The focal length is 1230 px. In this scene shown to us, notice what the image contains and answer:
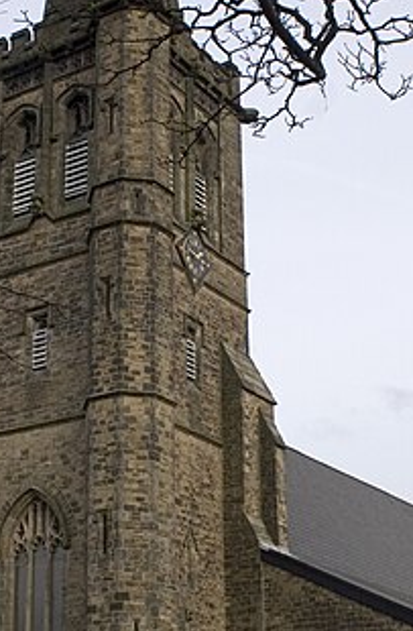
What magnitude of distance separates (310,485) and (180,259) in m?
8.46

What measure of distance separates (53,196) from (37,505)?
6.08 metres

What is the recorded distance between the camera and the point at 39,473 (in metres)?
22.0

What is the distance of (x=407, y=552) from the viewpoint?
31051mm

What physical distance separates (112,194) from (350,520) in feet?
36.3

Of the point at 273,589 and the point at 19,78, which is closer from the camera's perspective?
the point at 273,589

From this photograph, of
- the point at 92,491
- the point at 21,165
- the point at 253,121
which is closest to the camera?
the point at 253,121

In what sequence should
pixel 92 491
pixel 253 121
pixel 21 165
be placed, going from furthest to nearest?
pixel 21 165 > pixel 92 491 > pixel 253 121

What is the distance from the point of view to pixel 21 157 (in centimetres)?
2508

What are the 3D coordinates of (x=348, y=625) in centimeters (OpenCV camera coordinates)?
(242, 528, 2093)

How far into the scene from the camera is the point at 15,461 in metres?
22.4

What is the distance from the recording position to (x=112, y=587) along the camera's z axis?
19.6 m

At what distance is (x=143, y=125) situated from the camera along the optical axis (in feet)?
74.8

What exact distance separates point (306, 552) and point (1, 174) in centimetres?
985

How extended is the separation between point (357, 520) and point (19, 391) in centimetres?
1037

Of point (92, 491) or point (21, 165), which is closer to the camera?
point (92, 491)

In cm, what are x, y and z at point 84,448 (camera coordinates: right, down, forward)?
(-212, 231, 2127)

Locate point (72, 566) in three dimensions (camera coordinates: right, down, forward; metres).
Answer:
(-2.28, 4.26, 20.81)

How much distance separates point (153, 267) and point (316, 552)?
24.2 feet

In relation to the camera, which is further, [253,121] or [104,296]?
[104,296]

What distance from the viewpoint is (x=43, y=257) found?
923 inches

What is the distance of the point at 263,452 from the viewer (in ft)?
76.6

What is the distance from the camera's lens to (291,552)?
75.9ft
